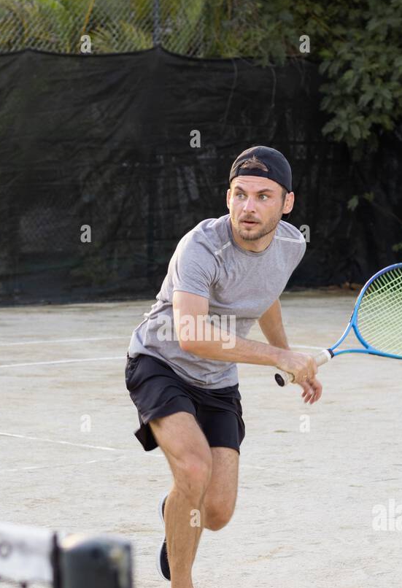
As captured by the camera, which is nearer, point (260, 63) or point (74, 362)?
point (74, 362)

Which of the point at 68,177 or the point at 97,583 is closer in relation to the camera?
the point at 97,583

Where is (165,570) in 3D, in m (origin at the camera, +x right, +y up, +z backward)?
(-0.12, -0.93, -9.66)

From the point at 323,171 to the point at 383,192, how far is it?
955mm

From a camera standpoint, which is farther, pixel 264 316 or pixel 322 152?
pixel 322 152

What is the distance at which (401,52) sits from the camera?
109 feet

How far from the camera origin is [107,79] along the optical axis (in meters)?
30.7

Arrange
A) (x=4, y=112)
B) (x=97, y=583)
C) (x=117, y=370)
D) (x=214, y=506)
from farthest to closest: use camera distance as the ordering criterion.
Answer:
(x=4, y=112)
(x=117, y=370)
(x=214, y=506)
(x=97, y=583)

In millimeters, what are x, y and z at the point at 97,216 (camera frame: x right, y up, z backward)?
(-1115, 836, -30833)

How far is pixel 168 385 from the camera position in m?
9.26

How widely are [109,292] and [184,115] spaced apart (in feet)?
7.11

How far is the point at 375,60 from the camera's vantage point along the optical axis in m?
33.1

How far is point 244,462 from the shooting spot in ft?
47.0

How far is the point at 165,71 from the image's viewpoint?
31376mm

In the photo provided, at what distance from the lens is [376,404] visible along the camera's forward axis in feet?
58.7

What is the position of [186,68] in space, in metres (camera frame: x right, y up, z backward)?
(-0.16, 2.49, -31.74)

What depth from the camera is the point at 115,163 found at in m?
30.9

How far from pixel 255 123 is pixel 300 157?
43.9 inches

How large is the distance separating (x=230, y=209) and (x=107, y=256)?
2193cm

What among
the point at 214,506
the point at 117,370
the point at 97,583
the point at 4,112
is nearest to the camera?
the point at 97,583

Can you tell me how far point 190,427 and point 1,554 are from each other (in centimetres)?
504

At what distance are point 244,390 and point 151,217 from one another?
12381 mm

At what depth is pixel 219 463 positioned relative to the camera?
366 inches
